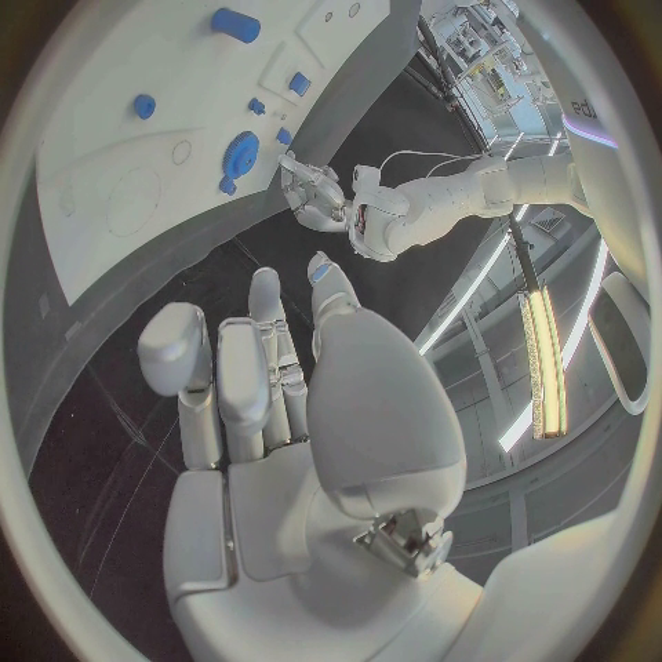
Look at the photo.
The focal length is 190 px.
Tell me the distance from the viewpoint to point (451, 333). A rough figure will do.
Approximately 279 centimetres
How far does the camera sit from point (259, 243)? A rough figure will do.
Approximately 103 centimetres
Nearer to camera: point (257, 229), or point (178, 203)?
Point (178, 203)
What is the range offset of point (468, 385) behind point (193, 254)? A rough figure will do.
Approximately 194 centimetres
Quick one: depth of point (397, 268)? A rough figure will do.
Approximately 116 centimetres
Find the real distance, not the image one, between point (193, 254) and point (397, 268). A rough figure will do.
Approximately 116 centimetres
